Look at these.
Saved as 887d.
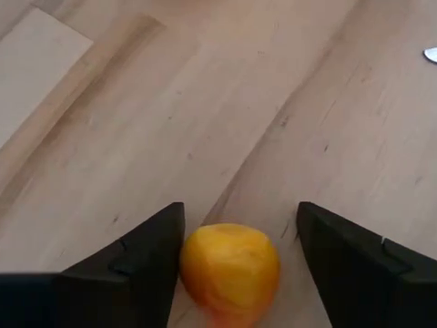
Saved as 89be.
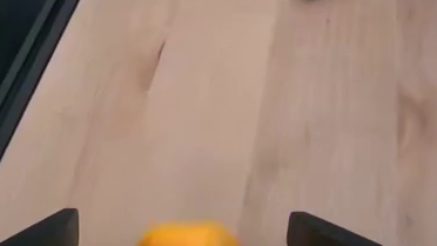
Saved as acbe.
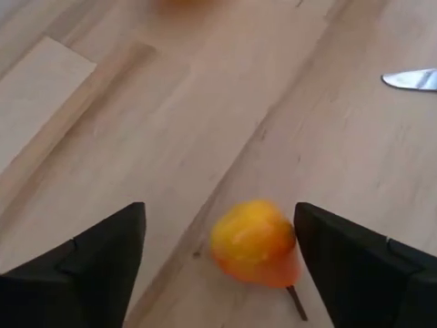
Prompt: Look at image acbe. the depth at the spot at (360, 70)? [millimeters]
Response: The spot at (360, 70) has a depth from the camera of 156 millimeters.

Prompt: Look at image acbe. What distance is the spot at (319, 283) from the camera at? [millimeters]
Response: The camera's distance to the spot at (319, 283) comes out to 93 millimeters.

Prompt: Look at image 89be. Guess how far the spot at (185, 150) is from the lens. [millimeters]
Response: The estimated depth of the spot at (185, 150) from the camera is 146 millimeters.

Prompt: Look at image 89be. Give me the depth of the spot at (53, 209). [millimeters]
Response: The range from the camera to the spot at (53, 209) is 137 millimeters.

